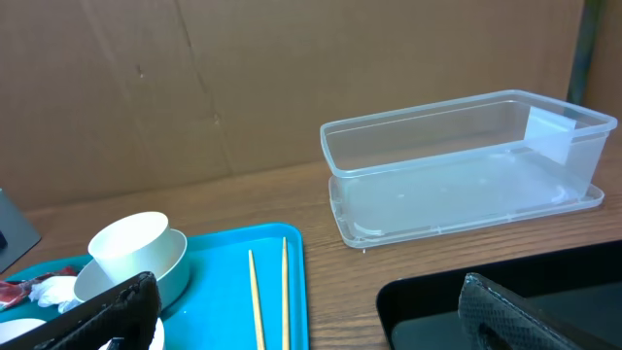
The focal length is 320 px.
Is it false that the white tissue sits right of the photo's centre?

Yes.

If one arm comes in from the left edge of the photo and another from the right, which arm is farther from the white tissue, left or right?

Right.

